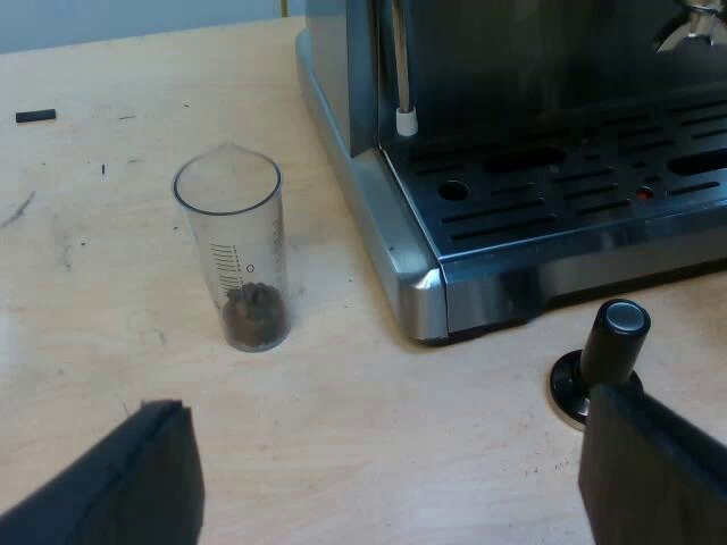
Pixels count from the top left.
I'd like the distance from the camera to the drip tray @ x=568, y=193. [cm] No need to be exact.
42 centimeters
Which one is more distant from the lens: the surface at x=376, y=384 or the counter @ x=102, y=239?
the counter @ x=102, y=239
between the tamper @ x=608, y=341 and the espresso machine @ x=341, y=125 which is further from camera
the espresso machine
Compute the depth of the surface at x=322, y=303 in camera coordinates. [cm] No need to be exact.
43 centimeters
